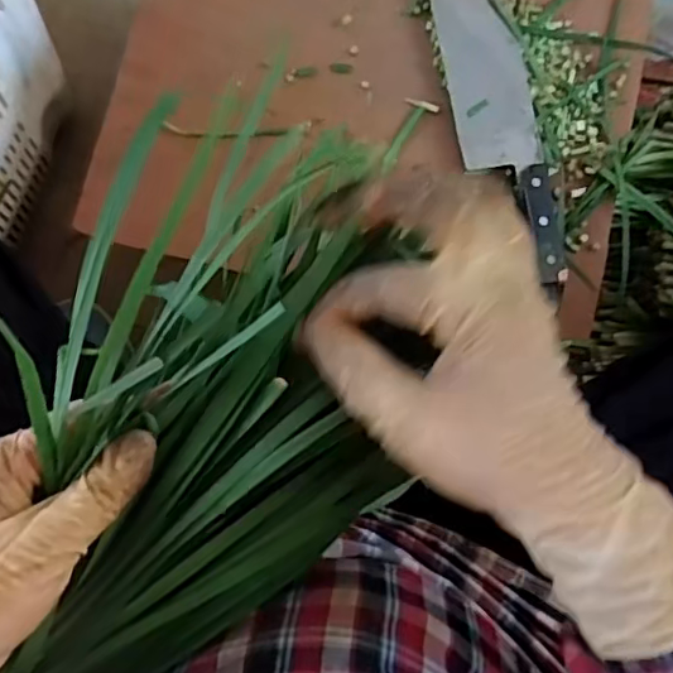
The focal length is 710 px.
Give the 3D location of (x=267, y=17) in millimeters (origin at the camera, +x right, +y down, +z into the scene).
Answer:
(-59, -270, 603)

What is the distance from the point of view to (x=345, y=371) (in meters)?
0.26

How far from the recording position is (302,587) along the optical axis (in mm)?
338

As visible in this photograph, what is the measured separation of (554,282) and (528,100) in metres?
0.15

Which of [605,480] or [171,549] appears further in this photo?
[171,549]

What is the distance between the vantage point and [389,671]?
30.2 centimetres

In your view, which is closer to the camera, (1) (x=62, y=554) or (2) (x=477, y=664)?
(1) (x=62, y=554)

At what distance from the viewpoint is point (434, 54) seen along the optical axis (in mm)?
602

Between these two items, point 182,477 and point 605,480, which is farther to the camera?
point 182,477

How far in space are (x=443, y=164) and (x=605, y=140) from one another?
0.14 metres

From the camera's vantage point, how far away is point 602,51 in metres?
0.62

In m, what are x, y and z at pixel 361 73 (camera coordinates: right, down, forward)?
(0.021, -0.220, 0.599)

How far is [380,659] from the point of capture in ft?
1.00

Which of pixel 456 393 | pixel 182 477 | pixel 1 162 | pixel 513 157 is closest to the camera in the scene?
pixel 456 393

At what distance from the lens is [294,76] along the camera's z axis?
1.952 ft

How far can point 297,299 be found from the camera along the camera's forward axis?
27.7cm

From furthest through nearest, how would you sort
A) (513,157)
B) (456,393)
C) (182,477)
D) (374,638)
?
(513,157) → (374,638) → (182,477) → (456,393)

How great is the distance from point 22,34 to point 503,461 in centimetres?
57.7

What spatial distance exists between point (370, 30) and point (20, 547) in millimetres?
510

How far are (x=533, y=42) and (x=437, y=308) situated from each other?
1.501 feet

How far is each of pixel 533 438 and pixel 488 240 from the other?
0.240 feet

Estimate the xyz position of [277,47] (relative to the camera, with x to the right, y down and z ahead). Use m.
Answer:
(-0.050, -0.244, 0.604)

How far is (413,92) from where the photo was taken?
0.60 m
